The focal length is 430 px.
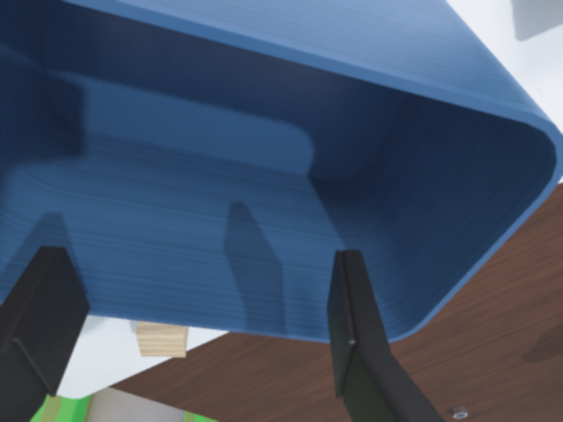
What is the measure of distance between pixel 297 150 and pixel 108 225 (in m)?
0.087

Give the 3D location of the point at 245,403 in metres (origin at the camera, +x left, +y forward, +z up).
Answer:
(0.033, 0.397, -0.176)

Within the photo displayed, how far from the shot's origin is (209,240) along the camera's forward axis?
0.160 m

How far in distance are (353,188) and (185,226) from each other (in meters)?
0.081

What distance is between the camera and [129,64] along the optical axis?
164mm

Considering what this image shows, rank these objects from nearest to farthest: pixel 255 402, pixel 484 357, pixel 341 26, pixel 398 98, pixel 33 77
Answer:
pixel 341 26, pixel 33 77, pixel 398 98, pixel 484 357, pixel 255 402

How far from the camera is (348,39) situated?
86mm

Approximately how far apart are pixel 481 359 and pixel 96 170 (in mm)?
328

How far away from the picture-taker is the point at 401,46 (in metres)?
0.092

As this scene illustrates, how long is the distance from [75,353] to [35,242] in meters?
0.217

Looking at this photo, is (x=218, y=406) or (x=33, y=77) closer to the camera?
(x=33, y=77)

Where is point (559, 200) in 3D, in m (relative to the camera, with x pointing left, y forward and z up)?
(-0.146, 0.229, 0.006)

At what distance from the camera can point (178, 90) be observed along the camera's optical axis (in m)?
0.172

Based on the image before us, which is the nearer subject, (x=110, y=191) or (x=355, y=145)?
(x=110, y=191)

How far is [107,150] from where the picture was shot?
17.8 cm

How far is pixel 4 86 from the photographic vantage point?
0.132 metres

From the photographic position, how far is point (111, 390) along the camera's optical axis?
40.7cm
